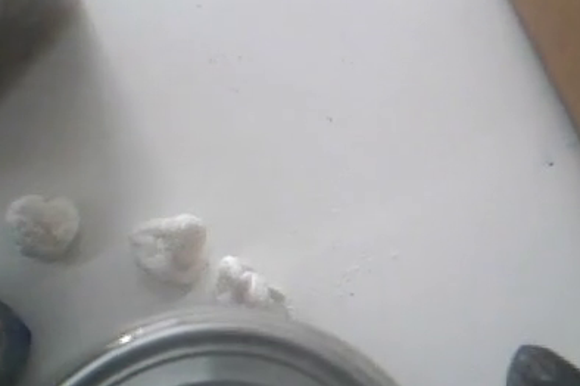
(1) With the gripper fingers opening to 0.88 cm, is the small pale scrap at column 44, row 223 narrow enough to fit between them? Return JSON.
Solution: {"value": false}
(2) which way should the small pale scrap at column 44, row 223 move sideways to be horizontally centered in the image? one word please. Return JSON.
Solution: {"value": "right"}
